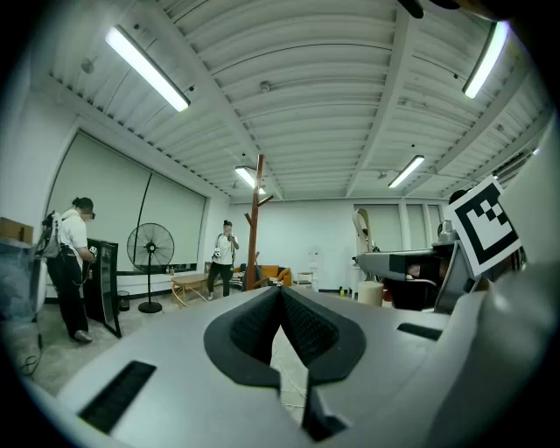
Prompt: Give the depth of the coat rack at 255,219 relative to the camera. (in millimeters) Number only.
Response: 833

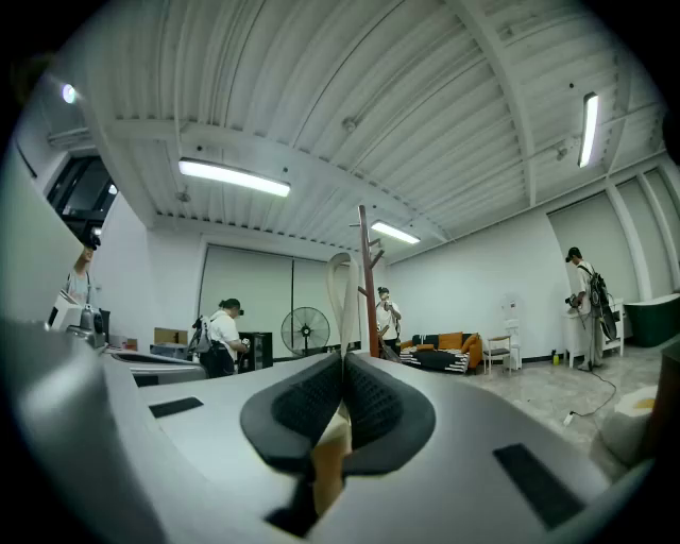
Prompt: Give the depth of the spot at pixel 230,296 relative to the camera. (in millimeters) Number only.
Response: 3580

